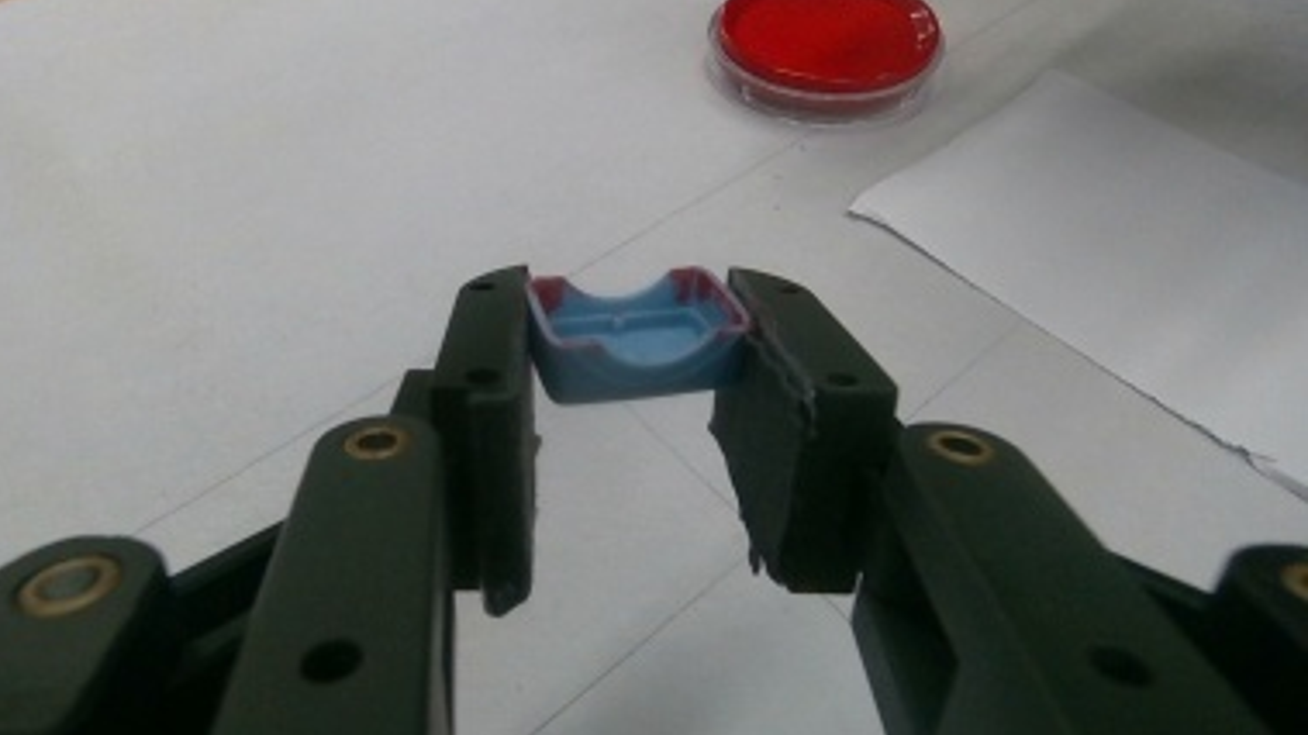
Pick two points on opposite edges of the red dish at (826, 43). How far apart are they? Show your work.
Real size ≈ 7.3 cm
Edges: (719, 53), (940, 53)
Apparent size = 940 - 719 = 221 px
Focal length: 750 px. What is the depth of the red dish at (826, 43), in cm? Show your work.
Depth = focal length × real size / apparent size = 750 × 7.3 / 221 = 24.8 cm
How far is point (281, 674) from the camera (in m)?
0.052
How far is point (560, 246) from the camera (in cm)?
22.0
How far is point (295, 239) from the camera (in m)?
0.226
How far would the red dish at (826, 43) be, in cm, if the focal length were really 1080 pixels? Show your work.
Depth = focal length × real size / apparent size = 1080 × 7.3 / 221 = 35.7 cm
